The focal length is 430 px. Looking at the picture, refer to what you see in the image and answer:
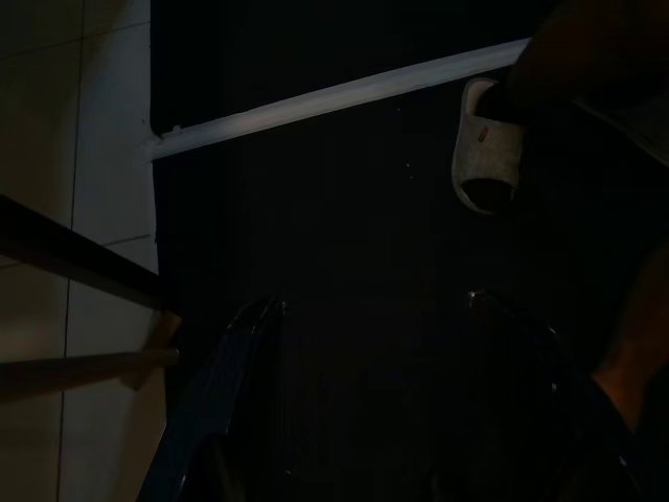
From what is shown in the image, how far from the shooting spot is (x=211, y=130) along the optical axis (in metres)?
0.911

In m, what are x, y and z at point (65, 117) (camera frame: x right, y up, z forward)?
(-0.640, 0.311, 0.983)

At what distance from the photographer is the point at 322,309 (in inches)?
29.38

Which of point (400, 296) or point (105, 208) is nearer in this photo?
point (400, 296)

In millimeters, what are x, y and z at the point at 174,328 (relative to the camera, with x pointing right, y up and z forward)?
(-302, -142, 772)

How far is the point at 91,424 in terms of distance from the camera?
75.0 centimetres

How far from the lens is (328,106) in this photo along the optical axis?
0.888m

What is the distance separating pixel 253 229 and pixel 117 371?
335mm

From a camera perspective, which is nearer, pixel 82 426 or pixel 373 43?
pixel 82 426

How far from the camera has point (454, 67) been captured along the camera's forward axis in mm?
877

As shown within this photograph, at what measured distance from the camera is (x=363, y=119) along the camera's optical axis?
33.92 inches

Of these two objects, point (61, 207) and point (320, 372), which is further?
point (61, 207)

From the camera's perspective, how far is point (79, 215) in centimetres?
89.0

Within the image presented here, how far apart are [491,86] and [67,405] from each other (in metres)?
0.966

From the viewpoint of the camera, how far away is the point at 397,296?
734 millimetres

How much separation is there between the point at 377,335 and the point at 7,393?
0.496m

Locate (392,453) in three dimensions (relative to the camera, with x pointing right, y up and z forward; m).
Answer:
(0.081, -0.313, 0.657)

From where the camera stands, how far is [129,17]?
1.072 m

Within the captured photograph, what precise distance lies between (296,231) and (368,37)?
0.475 meters

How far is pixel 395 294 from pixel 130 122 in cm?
70.7

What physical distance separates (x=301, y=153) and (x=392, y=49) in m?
0.308
